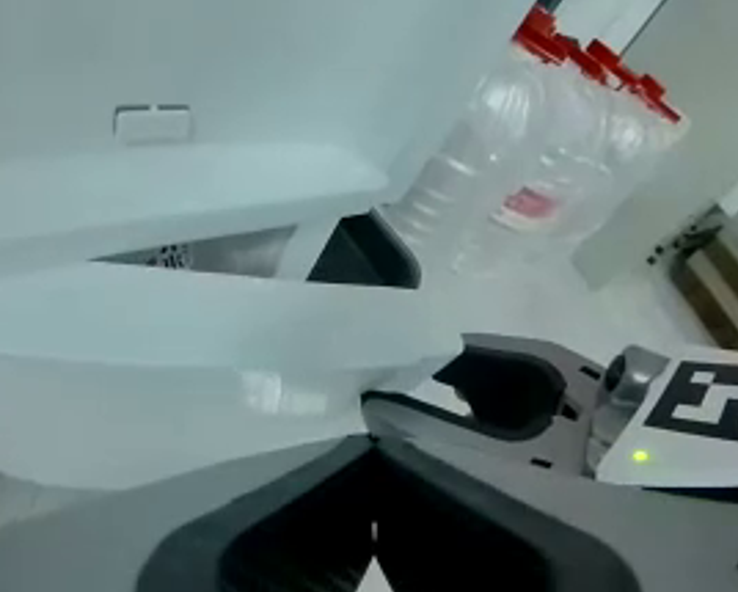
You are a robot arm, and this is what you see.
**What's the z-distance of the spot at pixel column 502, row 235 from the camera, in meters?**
I'd say 0.813 m.

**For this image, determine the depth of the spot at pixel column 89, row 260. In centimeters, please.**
14.9 cm or so.

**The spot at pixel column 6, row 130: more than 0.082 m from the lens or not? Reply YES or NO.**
YES

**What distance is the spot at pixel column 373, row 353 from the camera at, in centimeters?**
About 19.8 cm from the camera.

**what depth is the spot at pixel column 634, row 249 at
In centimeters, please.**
Depth: 97.5 cm.

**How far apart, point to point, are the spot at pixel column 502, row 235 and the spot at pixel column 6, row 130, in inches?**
Estimated: 31.9 in.

